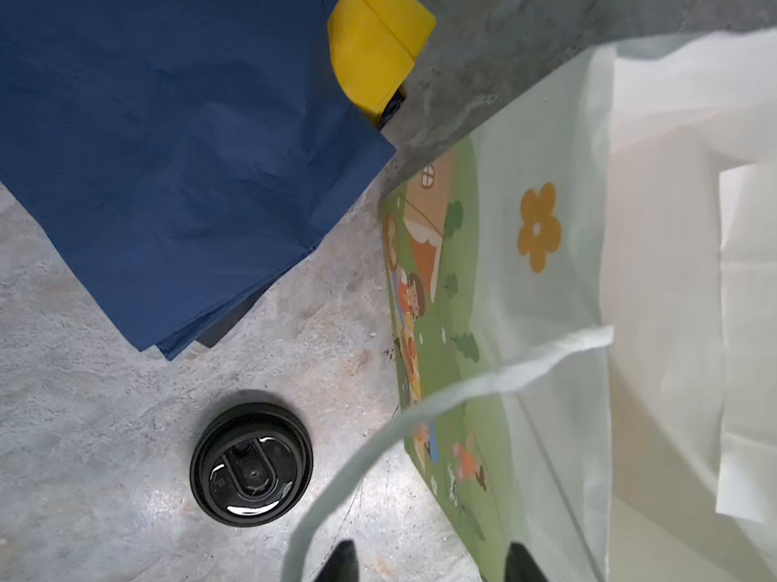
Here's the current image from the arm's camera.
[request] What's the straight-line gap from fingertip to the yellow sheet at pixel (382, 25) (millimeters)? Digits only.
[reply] 294
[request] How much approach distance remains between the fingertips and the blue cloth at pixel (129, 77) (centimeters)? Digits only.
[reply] 21.8
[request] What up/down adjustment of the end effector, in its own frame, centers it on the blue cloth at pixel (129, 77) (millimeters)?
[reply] 98 up
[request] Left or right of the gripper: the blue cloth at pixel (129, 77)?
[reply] left
